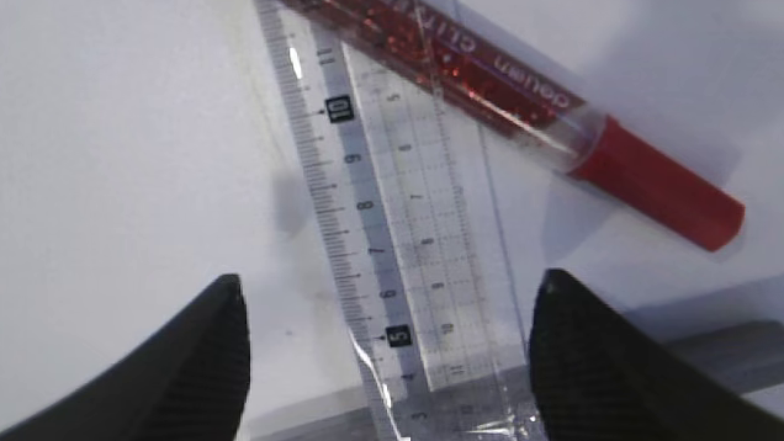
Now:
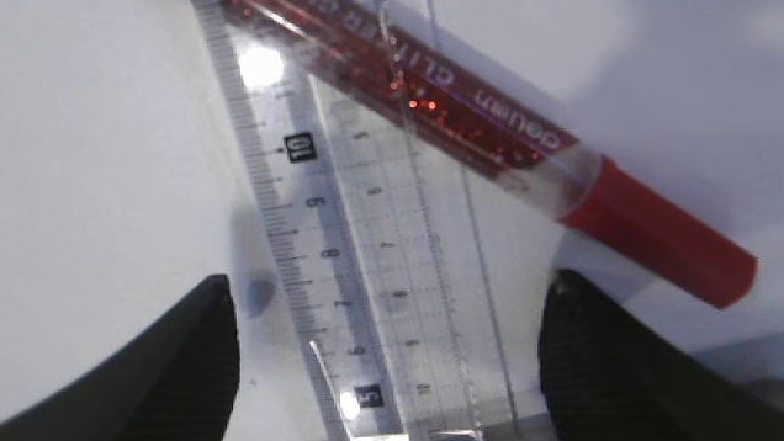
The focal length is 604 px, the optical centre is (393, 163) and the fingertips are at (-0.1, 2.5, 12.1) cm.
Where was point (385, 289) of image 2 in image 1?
[414, 237]
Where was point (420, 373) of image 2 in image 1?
[445, 314]
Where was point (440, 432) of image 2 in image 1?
[462, 369]
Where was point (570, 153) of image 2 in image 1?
[578, 112]
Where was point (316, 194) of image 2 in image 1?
[353, 151]
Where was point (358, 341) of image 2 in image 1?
[389, 285]
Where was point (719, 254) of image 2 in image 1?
[710, 204]
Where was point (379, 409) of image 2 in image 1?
[407, 348]
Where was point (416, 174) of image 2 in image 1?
[442, 132]
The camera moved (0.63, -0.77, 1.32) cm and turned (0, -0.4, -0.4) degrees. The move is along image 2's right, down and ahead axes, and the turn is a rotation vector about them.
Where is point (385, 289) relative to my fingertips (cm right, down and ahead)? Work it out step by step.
In image 1: (414, 237)
Lens distortion: small
Without the rotation = (414, 237) rotated by (0, 0.4, 0.4) degrees = (418, 237)
Shift in y = 237 - 289 = -52 px
Pixels from centre = 237 - 163 = 74 px
Depth = (focal length · move down - pixels from centre · move ahead) / shift = (604 · (-0.77) - 74 · 1.32) / (-52) = (-465.08 - 97.68) / (-52) = -562.76 / (-52) = 10.8 cm
Right of the camera = (x - centre x) · depth / focal length = (385 - 393) · 10.8 / 604 = -0.1 cm
Down from the camera = (y - centre y) · depth / focal length = (289 - 163) · 10.8 / 604 = 2.3 cm
From the fingertips = (right, down, depth) - fingertips = (-0.1, 2.3, 10.8) - (-0.1, 2.5, 12.1) = (0.0, -0.2, -1.3) cm
Would closing now pinch that exact spot? yes
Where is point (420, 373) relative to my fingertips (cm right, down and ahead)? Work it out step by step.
In image 1: (445, 314)
Lens distortion: small
Without the rotation = (445, 314) rotated by (0, 0.4, 0.4) degrees = (448, 314)
Shift in y = 314 - 373 = -59 px
Pixels from centre = 314 - 163 = 151 px
Depth = (focal length · move down - pixels from centre · move ahead) / shift = (604 · (-0.77) - 151 · 1.32) / (-59) = (-465.08 - 199.32) / (-59) = -664.4 / (-59) = 11.3 cm
Right of the camera = (x - centre x) · depth / focal length = (420 - 393) · 11.3 / 604 = 0.5 cm
Down from the camera = (y - centre y) · depth / focal length = (373 - 163) · 11.3 / 604 = 3.9 cm
From the fingertips = (right, down, depth) - fingertips = (0.5, 3.9, 11.3) - (-0.1, 2.5, 12.1) = (0.6, 1.4, -0.8) cm
Would closing now pinch that exact spot? yes
